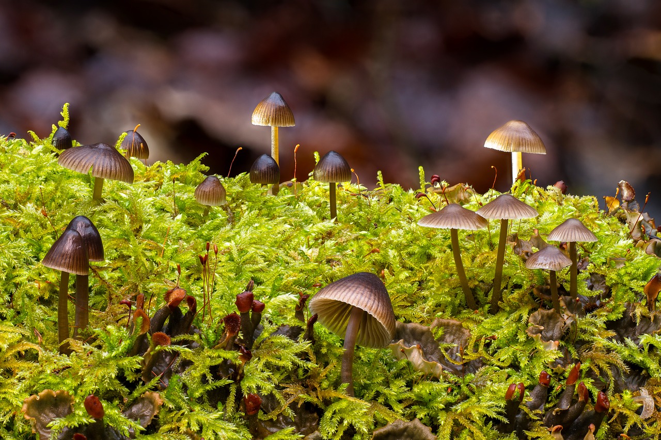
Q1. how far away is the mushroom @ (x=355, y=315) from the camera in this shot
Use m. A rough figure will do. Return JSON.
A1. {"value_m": 0.15}

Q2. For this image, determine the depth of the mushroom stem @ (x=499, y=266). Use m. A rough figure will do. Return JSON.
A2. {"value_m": 0.19}

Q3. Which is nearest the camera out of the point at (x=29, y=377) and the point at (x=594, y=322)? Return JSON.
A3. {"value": "point at (x=29, y=377)"}

